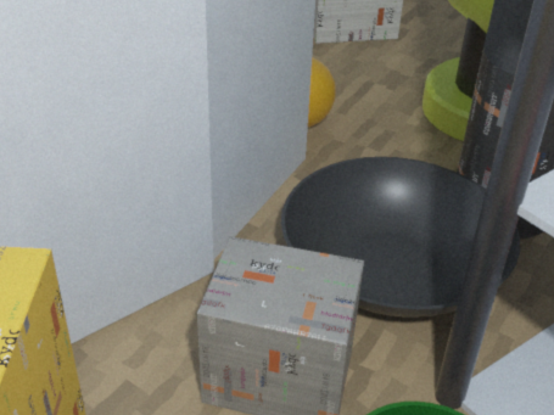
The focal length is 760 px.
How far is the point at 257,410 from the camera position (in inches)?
20.68

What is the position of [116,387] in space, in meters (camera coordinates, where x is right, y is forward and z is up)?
(-0.116, 0.542, -0.130)

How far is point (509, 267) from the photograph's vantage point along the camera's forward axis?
587 mm

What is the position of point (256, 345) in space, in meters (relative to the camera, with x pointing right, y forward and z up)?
(-0.014, 0.483, -0.087)

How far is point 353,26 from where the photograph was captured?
0.95m

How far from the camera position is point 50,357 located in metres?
0.37

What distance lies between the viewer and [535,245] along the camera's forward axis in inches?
26.71

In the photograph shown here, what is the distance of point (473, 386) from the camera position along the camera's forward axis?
55.2cm

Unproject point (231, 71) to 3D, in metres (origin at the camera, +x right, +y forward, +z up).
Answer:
(-0.034, 0.566, 0.102)

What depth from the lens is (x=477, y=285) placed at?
0.47 metres

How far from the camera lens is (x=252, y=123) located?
2.064 feet

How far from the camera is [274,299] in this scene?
1.602 ft
